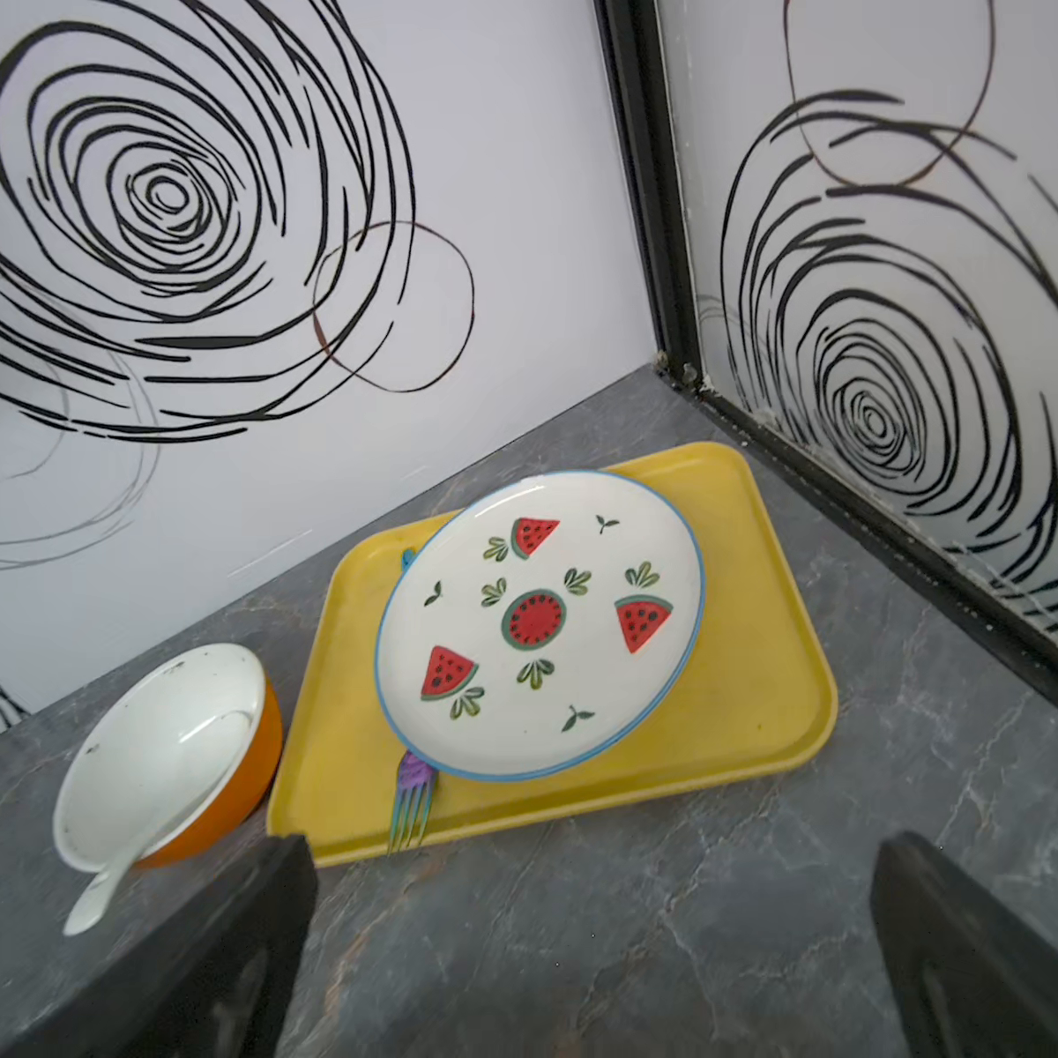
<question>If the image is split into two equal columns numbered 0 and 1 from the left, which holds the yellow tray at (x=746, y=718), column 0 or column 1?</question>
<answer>Column 1.</answer>
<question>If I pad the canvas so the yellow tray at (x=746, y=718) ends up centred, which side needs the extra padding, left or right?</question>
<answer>Right.</answer>
